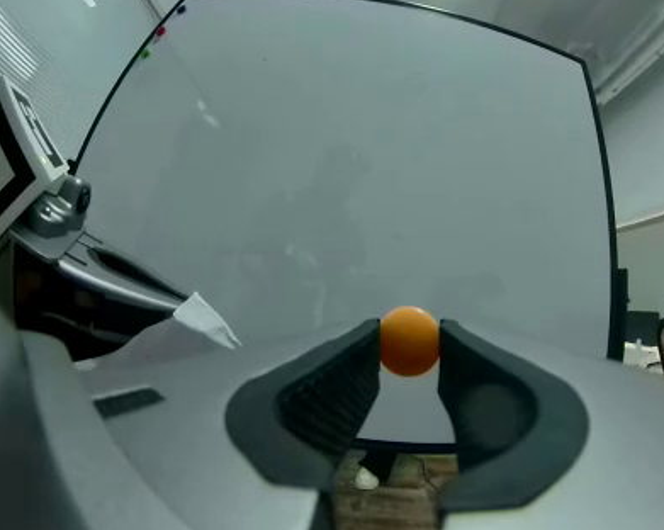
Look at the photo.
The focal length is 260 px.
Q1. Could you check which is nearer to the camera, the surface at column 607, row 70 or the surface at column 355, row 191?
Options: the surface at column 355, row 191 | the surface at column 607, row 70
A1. the surface at column 355, row 191

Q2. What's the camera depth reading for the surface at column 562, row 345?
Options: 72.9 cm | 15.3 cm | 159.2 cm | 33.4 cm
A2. 33.4 cm

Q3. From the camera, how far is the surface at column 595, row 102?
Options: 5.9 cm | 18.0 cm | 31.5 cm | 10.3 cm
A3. 31.5 cm

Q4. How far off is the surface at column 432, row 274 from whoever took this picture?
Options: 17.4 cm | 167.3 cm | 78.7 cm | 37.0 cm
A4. 37.0 cm

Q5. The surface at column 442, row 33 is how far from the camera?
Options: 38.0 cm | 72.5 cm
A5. 38.0 cm

